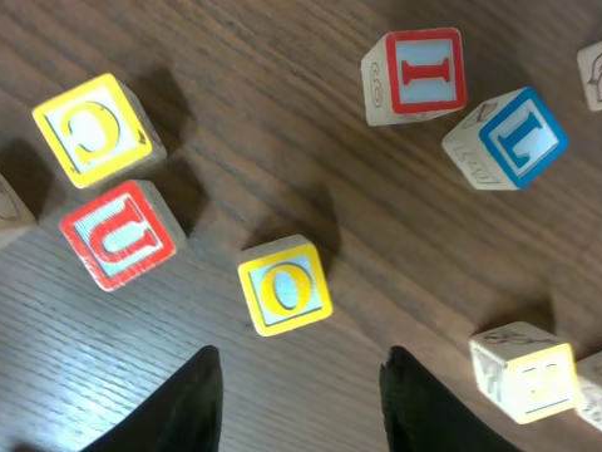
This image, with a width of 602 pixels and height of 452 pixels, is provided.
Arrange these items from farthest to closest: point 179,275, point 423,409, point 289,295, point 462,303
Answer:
point 462,303 → point 179,275 → point 289,295 → point 423,409

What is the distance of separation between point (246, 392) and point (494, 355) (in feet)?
0.36

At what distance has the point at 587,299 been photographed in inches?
8.10

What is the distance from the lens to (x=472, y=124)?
171mm

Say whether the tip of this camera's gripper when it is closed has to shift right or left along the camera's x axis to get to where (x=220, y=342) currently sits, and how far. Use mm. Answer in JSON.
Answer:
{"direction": "left", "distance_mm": 35}

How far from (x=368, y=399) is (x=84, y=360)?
12.9cm

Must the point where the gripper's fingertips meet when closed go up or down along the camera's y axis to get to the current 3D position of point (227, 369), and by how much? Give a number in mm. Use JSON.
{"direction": "down", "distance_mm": 31}

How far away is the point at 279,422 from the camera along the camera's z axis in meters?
0.19

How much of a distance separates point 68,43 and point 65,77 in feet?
0.04

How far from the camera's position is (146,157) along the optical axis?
145 mm

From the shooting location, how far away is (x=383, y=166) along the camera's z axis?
18.4 centimetres

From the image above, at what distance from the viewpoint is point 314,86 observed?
0.18 metres

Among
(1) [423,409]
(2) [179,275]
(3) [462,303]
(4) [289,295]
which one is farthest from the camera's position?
(3) [462,303]

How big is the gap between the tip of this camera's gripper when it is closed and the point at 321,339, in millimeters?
94

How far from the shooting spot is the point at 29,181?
0.535ft

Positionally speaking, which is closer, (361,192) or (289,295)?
(289,295)

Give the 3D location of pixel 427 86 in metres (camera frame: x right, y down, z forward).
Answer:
(0.047, -0.052, 0.153)

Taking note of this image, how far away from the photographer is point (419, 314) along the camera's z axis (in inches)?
7.58

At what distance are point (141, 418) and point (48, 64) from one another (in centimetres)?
15.6

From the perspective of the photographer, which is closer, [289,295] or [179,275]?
[289,295]

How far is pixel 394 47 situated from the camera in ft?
0.49

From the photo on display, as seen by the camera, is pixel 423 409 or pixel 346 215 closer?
pixel 423 409

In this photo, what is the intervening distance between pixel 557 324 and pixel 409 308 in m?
0.08

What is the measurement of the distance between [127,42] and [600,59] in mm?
206

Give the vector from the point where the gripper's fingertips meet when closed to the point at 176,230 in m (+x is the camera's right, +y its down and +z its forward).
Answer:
(-0.048, -0.032, 0.065)

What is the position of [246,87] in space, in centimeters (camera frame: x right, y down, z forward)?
(-2.3, -5.9, 17.2)

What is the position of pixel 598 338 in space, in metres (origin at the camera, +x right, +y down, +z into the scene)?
(0.154, 0.058, 0.209)
